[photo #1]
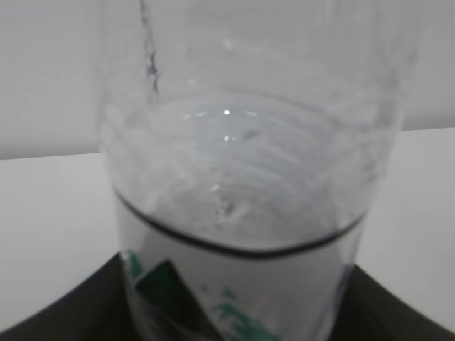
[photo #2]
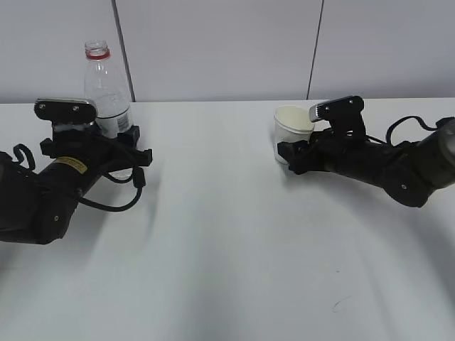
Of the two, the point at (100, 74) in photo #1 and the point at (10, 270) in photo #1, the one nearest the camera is the point at (10, 270) in photo #1.
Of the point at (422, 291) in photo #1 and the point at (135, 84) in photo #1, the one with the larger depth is the point at (135, 84) in photo #1.
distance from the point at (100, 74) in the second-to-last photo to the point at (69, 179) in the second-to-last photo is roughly 4 inches
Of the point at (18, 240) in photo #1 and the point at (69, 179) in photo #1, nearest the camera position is the point at (18, 240) in photo #1.
